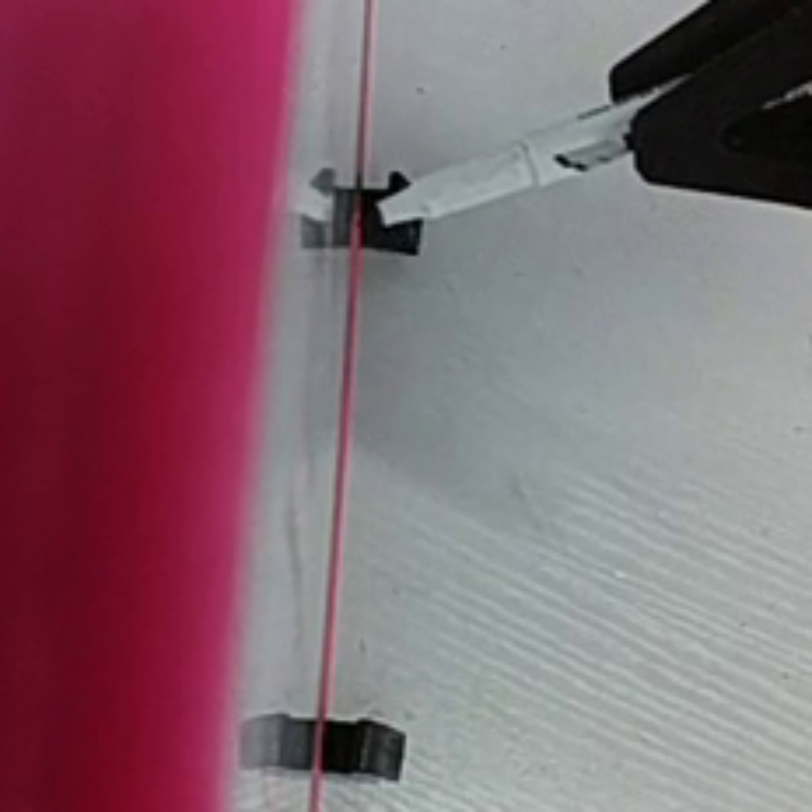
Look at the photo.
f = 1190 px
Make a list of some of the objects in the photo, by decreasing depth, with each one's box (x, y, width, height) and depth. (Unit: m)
black plastic clip: [301, 168, 123, 88], 0.363 m
black plastic clip: [238, 714, 168, 66], 0.285 m

